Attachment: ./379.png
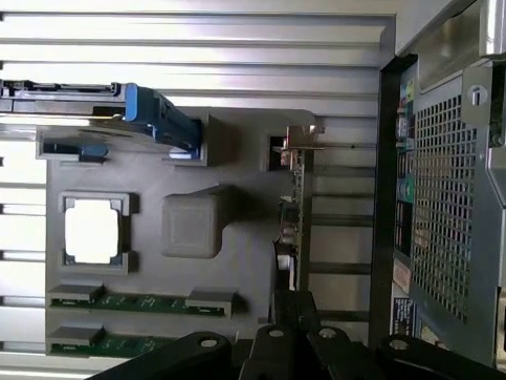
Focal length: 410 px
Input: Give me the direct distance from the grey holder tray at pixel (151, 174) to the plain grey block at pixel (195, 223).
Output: 15.8 centimetres.
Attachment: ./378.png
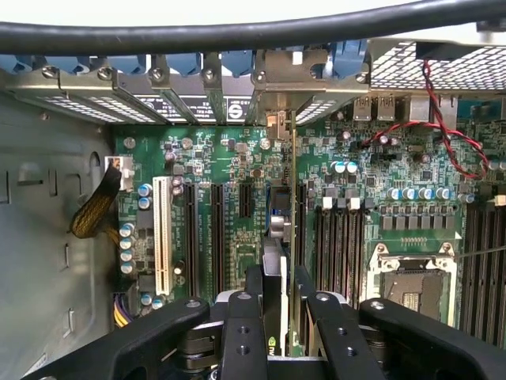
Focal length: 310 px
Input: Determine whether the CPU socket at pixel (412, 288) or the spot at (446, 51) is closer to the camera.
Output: The spot at (446, 51).
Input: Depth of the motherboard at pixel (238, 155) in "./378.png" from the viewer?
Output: 23.5 centimetres.
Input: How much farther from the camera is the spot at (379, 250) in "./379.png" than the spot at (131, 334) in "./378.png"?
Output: 22.9 centimetres.
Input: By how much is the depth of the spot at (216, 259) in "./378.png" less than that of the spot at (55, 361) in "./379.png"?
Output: 12.4 centimetres.
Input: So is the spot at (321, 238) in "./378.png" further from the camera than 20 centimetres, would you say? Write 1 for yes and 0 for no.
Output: 1
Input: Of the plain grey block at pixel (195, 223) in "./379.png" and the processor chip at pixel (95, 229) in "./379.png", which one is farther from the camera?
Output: The processor chip.
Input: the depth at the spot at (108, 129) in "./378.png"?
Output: 22.7 centimetres.
